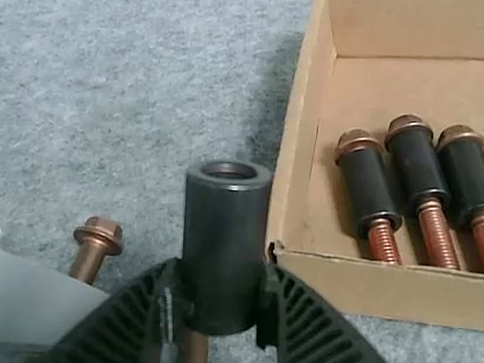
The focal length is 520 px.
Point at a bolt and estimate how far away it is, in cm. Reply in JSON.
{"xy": [409, 140], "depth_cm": 21.7}
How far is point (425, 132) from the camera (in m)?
0.220
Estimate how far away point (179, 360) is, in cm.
18.1
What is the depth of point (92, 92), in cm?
28.9
